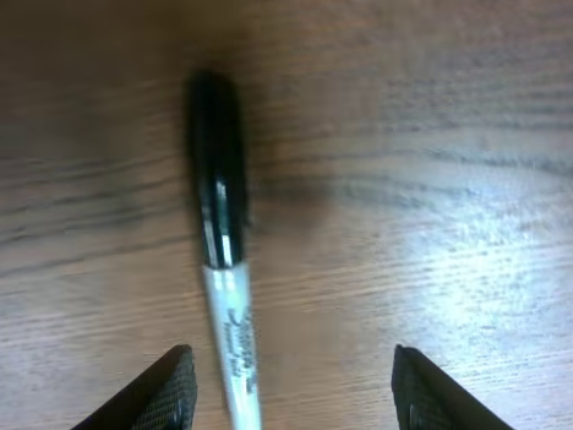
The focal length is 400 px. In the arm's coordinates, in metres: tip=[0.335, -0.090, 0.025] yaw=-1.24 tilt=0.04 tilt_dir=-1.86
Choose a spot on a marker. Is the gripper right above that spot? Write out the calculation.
Marker: pixel (224, 294)
Where the gripper would land: (292, 280)
Error right in the image ≈ -0.022 m
Error up in the image ≈ -0.003 m
Image right, in the arm's axes = (cos(yaw), sin(yaw)) = (cos(-1.24), sin(-1.24)) = (0.325, -0.946)
Image up, in the arm's axes = (-sin(yaw), cos(yaw)) = (0.946, 0.325)
Move = error right · image right + error up · image up = -0.022 · (0.325, -0.946) + (-0.003) · (0.946, 0.325) = (-0.010, 0.020) m
Target = tip + move = (0.335, -0.090) + (-0.010, 0.020) = (0.325, -0.070) m
Distance to move = √((-0.010)² + 0.020²) = 0.022 m
Lined up (within 0.02 m)? 0.022 ≥ 0.02, so no
